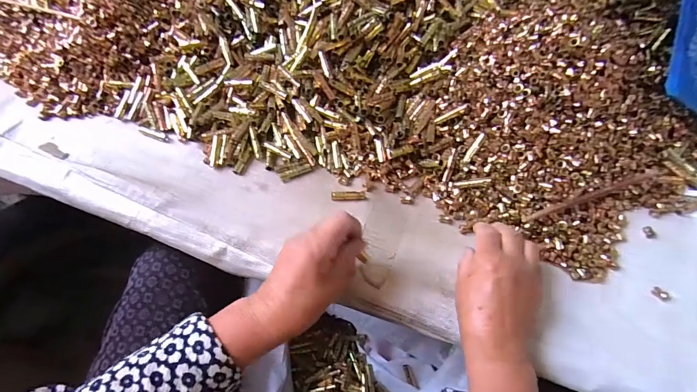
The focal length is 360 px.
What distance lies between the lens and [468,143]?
412mm

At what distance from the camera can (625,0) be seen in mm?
423

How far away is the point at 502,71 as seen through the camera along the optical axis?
40.7 centimetres

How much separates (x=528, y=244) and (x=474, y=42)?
25.3cm

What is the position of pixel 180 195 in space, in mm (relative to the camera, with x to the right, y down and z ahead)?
(-193, 0, 410)

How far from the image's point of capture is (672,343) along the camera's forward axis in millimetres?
338

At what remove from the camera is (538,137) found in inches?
15.42

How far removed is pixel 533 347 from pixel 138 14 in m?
0.607

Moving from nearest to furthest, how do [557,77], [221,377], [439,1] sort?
[221,377] < [557,77] < [439,1]

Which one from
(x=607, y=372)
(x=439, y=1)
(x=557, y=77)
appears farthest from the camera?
(x=439, y=1)

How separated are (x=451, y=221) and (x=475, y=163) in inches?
2.89

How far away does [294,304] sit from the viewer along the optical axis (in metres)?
0.291

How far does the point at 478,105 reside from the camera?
414mm

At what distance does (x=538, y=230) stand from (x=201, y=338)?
0.339m

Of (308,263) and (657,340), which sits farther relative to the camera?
(657,340)

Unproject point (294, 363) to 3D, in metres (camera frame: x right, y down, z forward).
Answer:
(-0.080, 0.251, 0.534)

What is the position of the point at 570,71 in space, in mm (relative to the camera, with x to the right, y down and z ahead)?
(237, -133, 382)

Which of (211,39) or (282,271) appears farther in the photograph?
(211,39)

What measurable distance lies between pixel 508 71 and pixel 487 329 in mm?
281

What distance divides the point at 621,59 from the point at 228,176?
1.509 ft

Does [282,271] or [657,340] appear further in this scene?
[657,340]

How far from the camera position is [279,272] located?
305 millimetres

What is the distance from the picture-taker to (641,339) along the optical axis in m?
0.342
